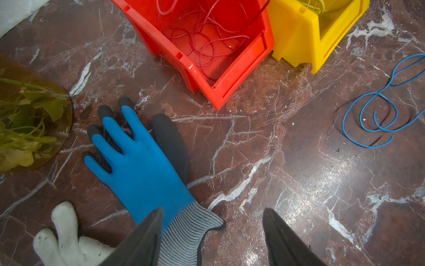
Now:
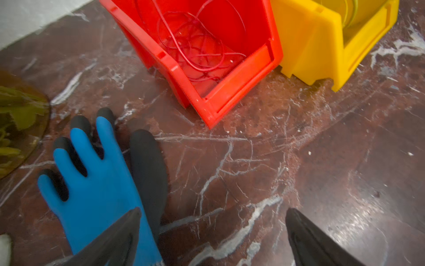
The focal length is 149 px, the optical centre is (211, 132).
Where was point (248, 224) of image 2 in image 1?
[248, 177]
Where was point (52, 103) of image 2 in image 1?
[71, 94]
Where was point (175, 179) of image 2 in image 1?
[192, 151]
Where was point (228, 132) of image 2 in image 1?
[230, 111]
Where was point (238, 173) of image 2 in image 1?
[240, 142]
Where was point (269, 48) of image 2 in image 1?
[263, 38]
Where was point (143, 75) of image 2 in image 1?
[151, 63]
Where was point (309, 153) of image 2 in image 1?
[293, 123]
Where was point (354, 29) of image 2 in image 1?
[334, 13]
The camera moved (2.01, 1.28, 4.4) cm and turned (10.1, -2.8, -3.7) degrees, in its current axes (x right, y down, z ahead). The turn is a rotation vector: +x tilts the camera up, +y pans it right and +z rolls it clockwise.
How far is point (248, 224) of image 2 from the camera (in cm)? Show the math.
Match in image 1: (248, 177)
Lens distortion: small, but non-square pixels can throw off triangulation
Estimated depth ≈ 14.6 cm
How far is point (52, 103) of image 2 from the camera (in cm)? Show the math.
Match in image 1: (71, 94)
Lens distortion: small
With the camera's turn undone = (71, 94) rotated by (-10.1, 2.8, 3.7) degrees = (90, 114)
Parallax in x = 90 - 52 = 38 px
Pixels from centre = 90 - 211 = -121 px
Depth = (focal length × move right - pixels from centre × move ahead) / parallax = (149 × 2.01 - (-121) × 4.4) / 38 = (299.49 - (-532.4)) / 38 = 831.89 / 38 = 21.9 cm
